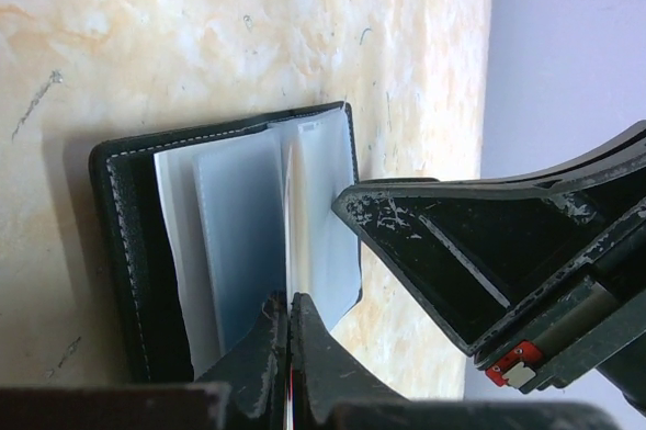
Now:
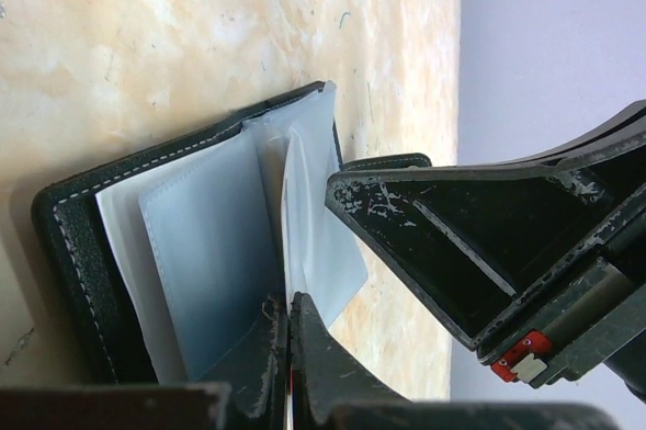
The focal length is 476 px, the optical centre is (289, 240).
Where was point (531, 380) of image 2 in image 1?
[521, 386]
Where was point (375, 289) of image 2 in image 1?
[388, 290]
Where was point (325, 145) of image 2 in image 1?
[340, 160]
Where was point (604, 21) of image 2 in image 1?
[641, 19]
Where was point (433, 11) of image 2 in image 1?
[460, 12]
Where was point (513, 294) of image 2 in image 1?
[508, 306]
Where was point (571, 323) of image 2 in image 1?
[557, 341]
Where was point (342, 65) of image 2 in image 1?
[361, 80]
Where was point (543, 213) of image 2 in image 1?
[537, 237]
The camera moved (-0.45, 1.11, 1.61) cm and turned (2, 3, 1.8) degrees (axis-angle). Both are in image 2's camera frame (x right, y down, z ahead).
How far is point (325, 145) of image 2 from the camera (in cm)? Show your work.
In image 1: (340, 160)
Lens distortion: small
Corrected for the turn = (340, 160) rotated by (-2, -3, -1.8) degrees = (312, 176)
Shift in y = 176 − 145 = 31 px
Pixels from centre = 176 − 240 = -64 px
Depth = (focal length × move down − pixels from centre × move ahead) ÷ shift = (476 × 1.11 − (-64) × 1.61) ÷ 31 = (528.36 − (-103.04)) ÷ 31 = 631.4 ÷ 31 = 20.4 cm
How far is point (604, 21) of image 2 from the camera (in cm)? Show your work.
In image 1: (641, 19)
Lens distortion: small
Corrected for the turn = (641, 19) rotated by (-2, -3, -1.8) degrees = (593, 36)
Shift in y = 36 − 21 = 15 px
Pixels from centre = 36 − 240 = -204 px
Depth = (focal length × move down − pixels from centre × move ahead) ÷ shift = (476 × 1.11 − (-204) × 1.61) ÷ 15 = (528.36 − (-328.44)) ÷ 15 = 856.8 ÷ 15 = 57.1 cm
